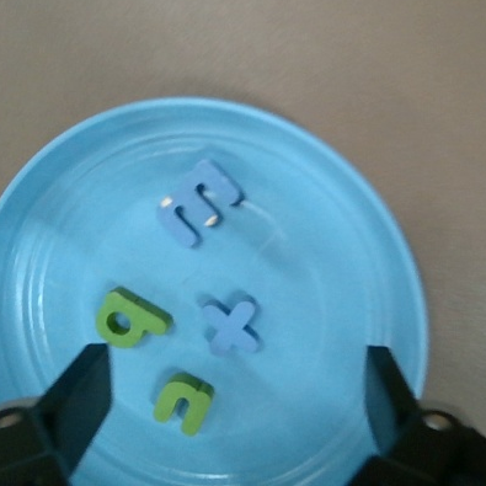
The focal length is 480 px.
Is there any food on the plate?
No, just toy letters.
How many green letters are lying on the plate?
There are two green letters on the plate.
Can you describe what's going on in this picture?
A round plate sits on a plain brownish surface with a few small toy letters scattered on it, some green and some blue. The dark tips of a gripper reach in from the lower left and lower right corners.
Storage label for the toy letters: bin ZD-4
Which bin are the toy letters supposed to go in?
The toy letters should go in bin ZD-4.
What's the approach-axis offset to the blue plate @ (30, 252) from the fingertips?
58mm.
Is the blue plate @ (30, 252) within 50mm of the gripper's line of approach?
No.
